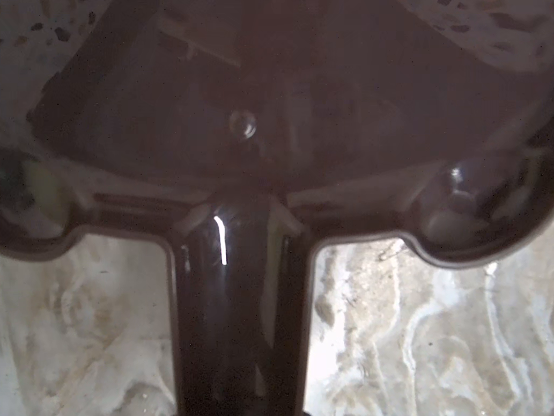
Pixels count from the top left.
What is the depth value of the spot at (454, 374), in inches?
Answer:
4.7 in
What is the depth value of the spot at (326, 302), in inches?
Answer:
4.4 in
What is the depth value of the spot at (552, 359), in inches?
Answer:
4.7 in
What is the depth value of the spot at (381, 411), in inches?
Answer:
4.7 in
What is the depth value of the spot at (67, 345), in inches?
Answer:
4.3 in
What is the depth value of the spot at (379, 379), in inches?
Answer:
4.6 in
how far away is the spot at (322, 396) from the camera in this shot
Give it in inches.
Answer:
4.6 in
Between the spot at (552, 359) and the spot at (322, 396), how far is it, in inches?
Answer:
2.8 in
